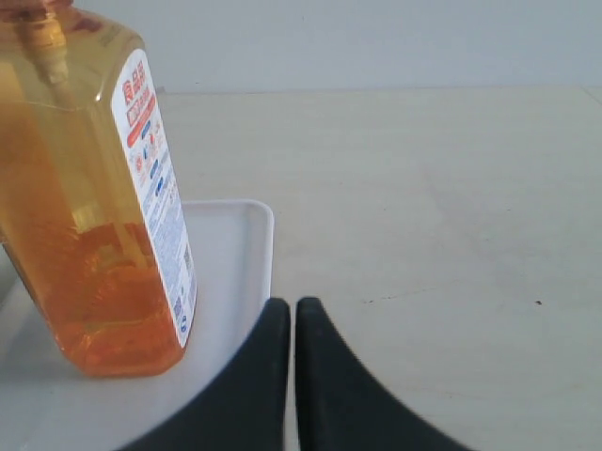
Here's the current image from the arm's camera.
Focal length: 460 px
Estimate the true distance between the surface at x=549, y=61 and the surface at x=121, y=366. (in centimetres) 62.5 centimetres
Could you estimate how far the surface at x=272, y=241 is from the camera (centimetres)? 40.0 centimetres
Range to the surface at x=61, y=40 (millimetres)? 192 millimetres
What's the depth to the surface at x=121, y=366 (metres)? 0.290 metres
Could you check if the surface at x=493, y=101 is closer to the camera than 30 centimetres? No
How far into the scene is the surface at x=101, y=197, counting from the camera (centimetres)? 21.7 centimetres
